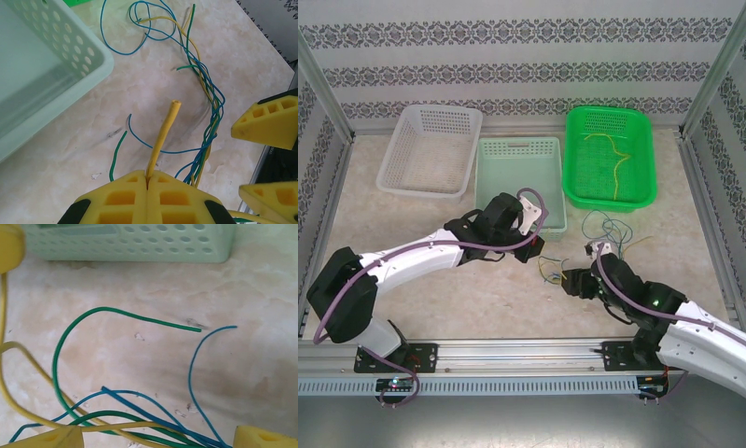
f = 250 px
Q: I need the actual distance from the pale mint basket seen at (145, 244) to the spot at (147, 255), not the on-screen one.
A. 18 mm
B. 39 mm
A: A
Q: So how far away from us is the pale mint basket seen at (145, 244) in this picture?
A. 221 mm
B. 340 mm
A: A
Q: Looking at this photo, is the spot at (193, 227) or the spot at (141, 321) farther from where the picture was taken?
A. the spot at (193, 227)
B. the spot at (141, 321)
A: B
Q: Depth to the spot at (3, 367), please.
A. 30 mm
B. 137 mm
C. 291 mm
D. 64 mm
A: C
